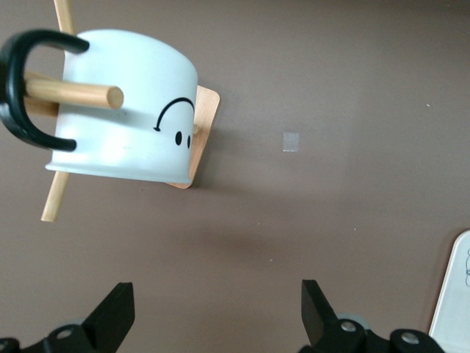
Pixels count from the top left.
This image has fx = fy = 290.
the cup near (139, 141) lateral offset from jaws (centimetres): left: 4.7
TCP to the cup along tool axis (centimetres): 0.9
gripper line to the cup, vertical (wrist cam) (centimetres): up: 8.4
